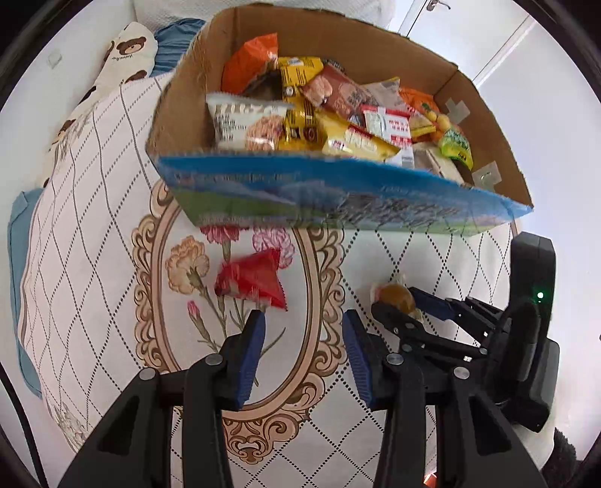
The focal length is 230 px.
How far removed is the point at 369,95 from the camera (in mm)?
219

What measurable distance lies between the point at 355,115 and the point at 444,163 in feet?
0.387

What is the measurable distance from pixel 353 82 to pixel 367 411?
363 millimetres

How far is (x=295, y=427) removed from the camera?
18.8cm

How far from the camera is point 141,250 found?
0.609 ft

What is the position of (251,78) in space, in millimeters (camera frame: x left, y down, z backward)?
(50, -174, -175)

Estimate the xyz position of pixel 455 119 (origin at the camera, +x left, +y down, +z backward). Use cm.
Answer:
(-22.8, -19.9, -24.1)

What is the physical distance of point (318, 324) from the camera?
0.664ft

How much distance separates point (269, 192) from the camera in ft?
0.420

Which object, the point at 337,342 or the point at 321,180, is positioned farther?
the point at 337,342

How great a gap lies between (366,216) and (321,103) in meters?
0.117

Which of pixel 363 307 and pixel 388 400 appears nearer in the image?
pixel 388 400

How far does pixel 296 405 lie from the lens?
192 millimetres

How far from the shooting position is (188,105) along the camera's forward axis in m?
0.124

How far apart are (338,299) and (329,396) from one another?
0.099 metres

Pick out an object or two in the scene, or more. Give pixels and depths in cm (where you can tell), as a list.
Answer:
- red snack packet [252, 280]: 19.0 cm
- cardboard box [338, 195]: 13.7 cm
- bear-print pillow [124, 53]
- quilted white mat [94, 244]

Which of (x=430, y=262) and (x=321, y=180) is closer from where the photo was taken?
(x=321, y=180)

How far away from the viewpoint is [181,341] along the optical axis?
0.183 meters
